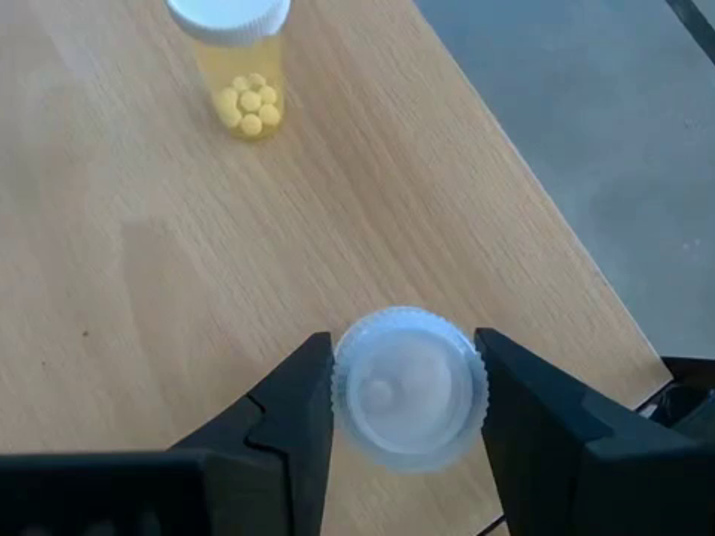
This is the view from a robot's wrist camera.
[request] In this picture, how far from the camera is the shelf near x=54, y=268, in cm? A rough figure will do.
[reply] 15
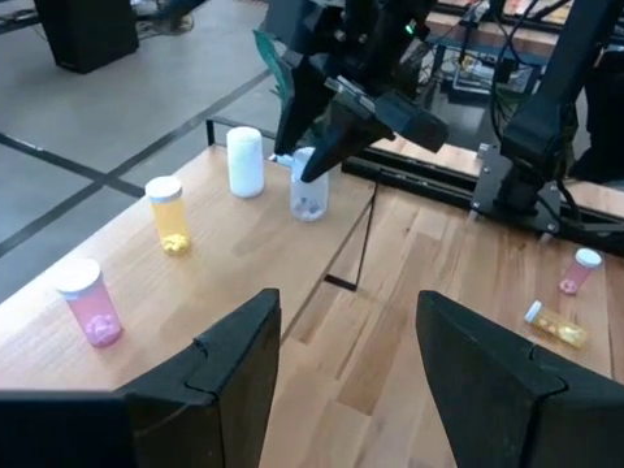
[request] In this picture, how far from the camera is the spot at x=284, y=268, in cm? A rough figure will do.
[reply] 35
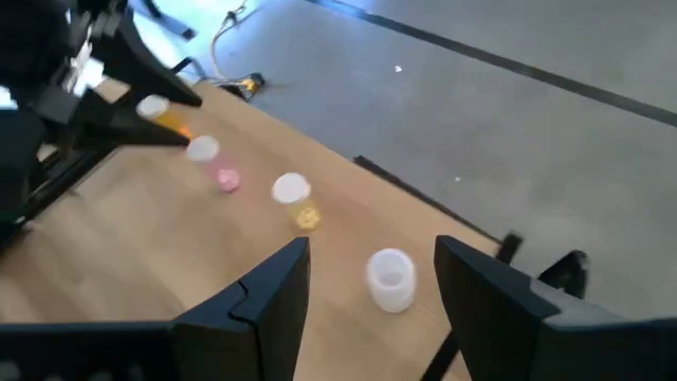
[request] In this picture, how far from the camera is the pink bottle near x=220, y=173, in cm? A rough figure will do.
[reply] 34
